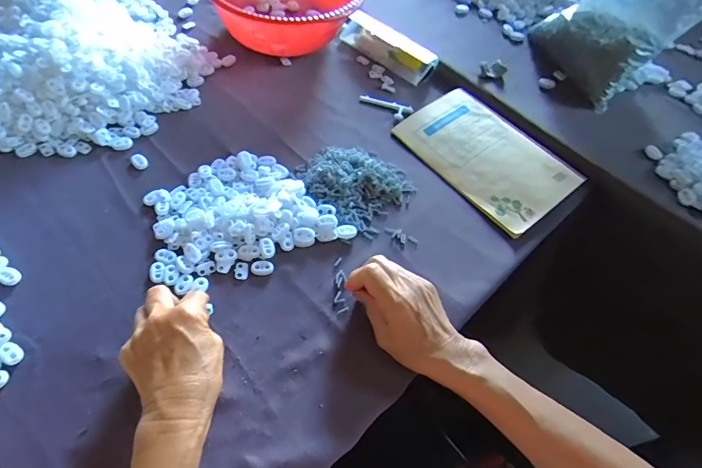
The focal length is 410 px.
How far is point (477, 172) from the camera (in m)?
0.518
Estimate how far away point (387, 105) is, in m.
0.564
